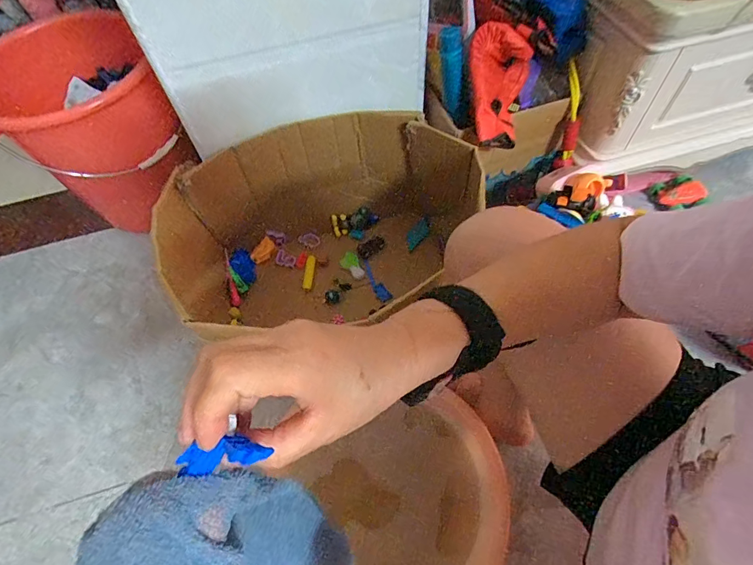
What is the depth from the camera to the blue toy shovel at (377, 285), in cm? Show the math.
Opposite edges: (363, 260), (391, 300)
True span across the line of sight: about 11.1 cm
Apparent span = sqrt((391 - 363)^2 + (300 - 260)^2) = 49 px
Focal length: about 410 px
Distance = focal length * true span / apparent span = 410 * 11.1 / 49 = 92.9 cm
